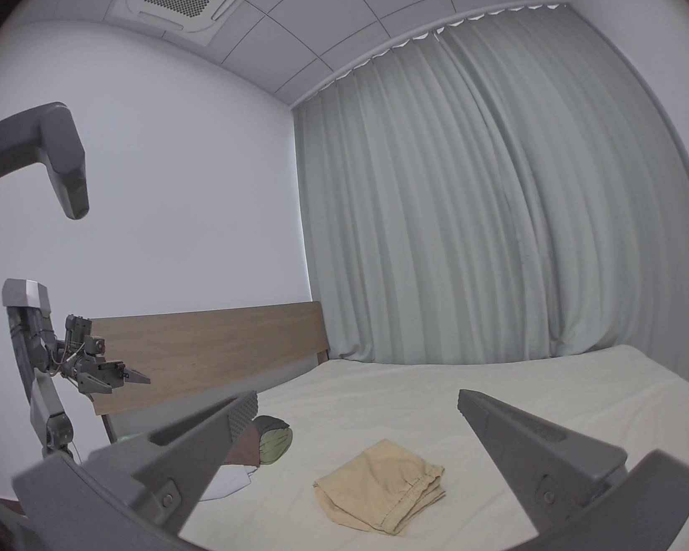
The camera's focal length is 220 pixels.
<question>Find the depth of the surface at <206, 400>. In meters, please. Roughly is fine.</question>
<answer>0.9 meters.</answer>
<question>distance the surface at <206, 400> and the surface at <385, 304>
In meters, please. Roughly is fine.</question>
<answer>1.2 meters.</answer>
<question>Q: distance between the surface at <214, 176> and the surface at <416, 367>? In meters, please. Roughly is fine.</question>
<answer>1.8 meters.</answer>
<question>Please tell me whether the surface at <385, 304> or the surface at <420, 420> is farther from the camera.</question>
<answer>The surface at <385, 304>.</answer>
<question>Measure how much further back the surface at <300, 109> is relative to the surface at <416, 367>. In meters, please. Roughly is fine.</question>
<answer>0.7 meters.</answer>
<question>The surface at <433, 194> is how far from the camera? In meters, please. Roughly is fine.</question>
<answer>1.2 meters.</answer>
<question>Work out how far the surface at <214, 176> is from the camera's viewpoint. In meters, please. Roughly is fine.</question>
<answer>1.2 meters.</answer>
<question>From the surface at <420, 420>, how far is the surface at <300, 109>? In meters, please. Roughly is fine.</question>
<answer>2.7 meters.</answer>
